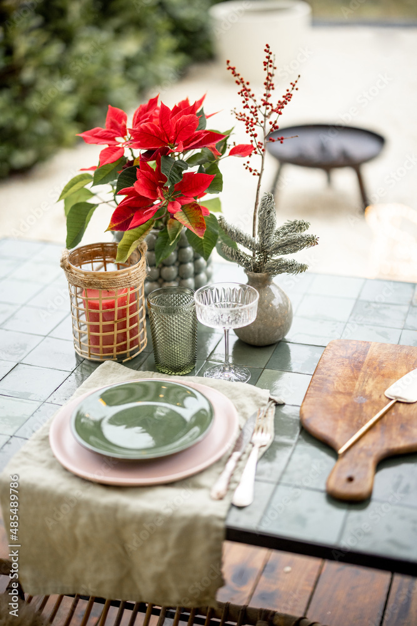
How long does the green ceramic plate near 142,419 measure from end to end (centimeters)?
Best guess, 20cm.
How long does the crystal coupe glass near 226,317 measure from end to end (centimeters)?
Best guess, 16cm.
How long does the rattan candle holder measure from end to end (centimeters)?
Best guess, 19cm.
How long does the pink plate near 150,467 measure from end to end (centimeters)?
Best guess, 25cm.
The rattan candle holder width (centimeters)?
That'd be about 12cm.
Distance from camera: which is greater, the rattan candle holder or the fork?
The farther one is the rattan candle holder.
